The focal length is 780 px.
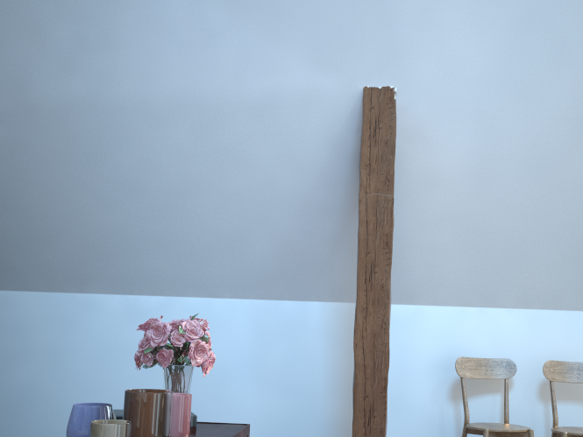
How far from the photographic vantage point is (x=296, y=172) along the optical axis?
3675mm

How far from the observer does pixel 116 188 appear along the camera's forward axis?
12.6 feet

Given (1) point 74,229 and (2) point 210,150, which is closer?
(2) point 210,150

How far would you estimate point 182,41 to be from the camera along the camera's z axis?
339 cm

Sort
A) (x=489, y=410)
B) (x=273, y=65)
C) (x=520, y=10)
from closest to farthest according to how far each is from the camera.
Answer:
1. (x=520, y=10)
2. (x=273, y=65)
3. (x=489, y=410)

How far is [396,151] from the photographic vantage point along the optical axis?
3559mm

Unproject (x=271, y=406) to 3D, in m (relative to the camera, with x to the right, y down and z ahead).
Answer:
(-0.10, 0.98, 4.03)

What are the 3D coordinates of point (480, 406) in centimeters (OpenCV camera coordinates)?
(97, 96, 391)

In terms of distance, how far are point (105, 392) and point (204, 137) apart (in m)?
1.50

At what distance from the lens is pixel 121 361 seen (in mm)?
4143

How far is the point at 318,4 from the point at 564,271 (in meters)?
1.79

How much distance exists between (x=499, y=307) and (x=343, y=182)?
1084 mm

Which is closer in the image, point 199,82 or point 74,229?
point 199,82

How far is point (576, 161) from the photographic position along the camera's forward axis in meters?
3.49

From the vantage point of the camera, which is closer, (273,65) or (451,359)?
(273,65)

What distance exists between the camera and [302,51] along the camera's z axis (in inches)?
132

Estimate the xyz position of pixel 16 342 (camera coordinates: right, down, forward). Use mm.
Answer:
(-1466, 665, 4219)

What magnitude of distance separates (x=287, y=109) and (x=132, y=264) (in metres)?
1.23

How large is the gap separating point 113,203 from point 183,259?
0.45 metres

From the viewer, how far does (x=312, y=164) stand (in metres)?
3.64

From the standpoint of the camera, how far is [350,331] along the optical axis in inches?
159

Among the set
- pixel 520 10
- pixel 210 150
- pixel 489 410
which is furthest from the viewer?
pixel 489 410

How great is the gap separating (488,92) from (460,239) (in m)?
0.78
